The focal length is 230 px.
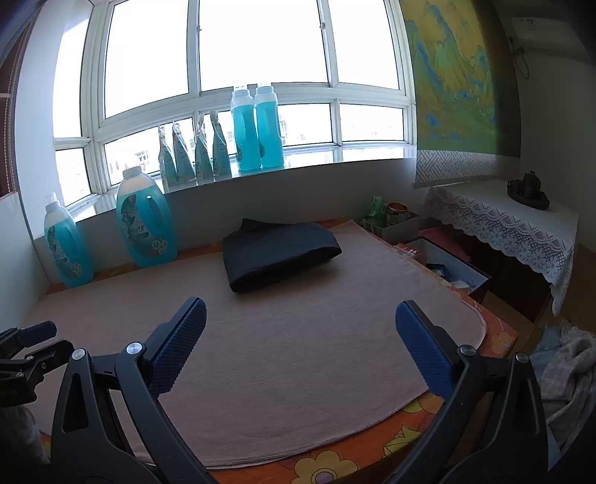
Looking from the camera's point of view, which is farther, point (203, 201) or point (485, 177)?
point (485, 177)

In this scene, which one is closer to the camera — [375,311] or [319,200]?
[375,311]

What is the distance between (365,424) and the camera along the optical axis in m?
0.178

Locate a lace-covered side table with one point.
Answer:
[514,220]

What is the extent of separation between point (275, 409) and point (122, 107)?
1.610 m

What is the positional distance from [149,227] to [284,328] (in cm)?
44.0

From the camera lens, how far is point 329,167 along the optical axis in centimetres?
69.4

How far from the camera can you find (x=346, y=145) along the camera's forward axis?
1459mm

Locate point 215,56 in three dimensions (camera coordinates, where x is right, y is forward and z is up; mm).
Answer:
(-501, 1014, 1090)

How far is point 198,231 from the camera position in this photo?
635 millimetres

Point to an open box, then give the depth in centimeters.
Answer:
[450,267], 58.7 centimeters

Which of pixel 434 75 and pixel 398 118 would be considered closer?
pixel 434 75

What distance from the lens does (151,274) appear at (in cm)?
50.1

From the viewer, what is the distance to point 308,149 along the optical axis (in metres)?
1.330

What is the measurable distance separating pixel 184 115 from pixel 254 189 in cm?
88.4

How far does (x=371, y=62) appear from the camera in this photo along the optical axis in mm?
1274

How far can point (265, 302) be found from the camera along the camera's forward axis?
1.305 feet

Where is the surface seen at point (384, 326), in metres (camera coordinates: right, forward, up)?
(0.133, 0.318, -0.138)

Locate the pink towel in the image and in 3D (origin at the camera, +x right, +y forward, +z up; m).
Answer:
(298,335), at (0.000, 0.322, -0.147)

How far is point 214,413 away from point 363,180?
0.751m
